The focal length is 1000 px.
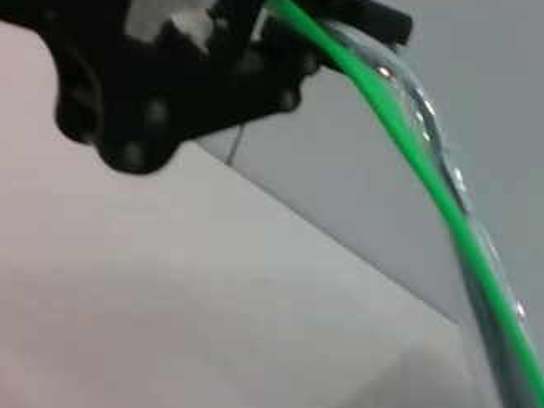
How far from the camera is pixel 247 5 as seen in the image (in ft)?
0.614

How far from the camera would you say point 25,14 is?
0.169m

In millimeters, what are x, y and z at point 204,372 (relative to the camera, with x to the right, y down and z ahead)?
(-24, 62, 382)

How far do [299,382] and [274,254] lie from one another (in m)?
0.107

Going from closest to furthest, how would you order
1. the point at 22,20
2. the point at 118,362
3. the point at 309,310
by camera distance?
1. the point at 22,20
2. the point at 118,362
3. the point at 309,310

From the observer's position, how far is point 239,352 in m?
0.406

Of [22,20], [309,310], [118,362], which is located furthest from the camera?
[309,310]

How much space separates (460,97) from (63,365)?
0.802 feet

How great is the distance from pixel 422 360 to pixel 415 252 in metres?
0.072

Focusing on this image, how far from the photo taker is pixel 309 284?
1.598 feet

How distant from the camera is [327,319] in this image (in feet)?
1.511

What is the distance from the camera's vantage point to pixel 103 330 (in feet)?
1.221

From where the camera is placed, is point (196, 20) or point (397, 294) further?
point (397, 294)

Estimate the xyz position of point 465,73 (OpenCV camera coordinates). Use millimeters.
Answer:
(96, -65, 491)

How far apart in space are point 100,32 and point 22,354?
0.186 m

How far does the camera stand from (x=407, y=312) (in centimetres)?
49.7

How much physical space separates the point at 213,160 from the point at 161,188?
0.081 meters

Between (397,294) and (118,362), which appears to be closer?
(118,362)

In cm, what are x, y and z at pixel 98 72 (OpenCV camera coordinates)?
(-3.0, -2.3, 18.0)

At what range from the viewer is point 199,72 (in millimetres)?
189

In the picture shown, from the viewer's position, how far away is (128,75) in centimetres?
18.3

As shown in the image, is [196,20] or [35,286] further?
[35,286]

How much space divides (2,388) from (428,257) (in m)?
0.250
